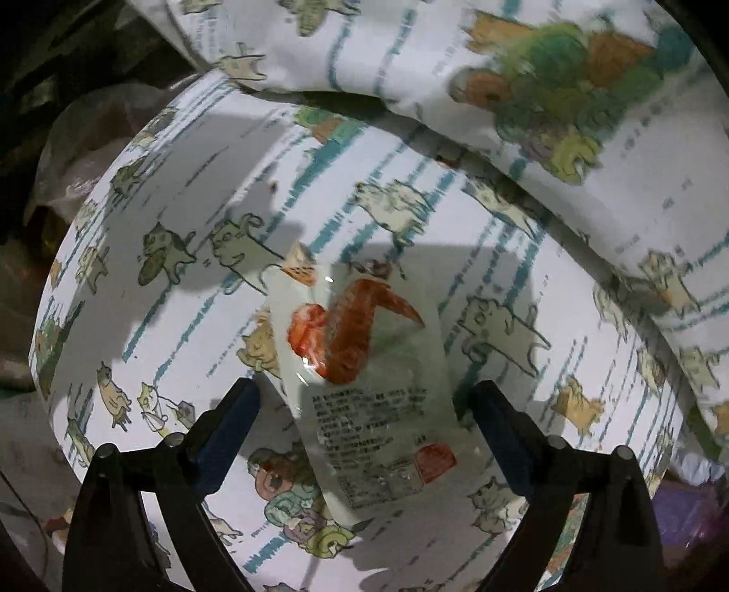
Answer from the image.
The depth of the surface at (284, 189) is 14.1 cm.
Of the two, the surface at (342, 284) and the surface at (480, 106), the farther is the surface at (342, 284).
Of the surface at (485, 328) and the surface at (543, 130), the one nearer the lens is the surface at (543, 130).
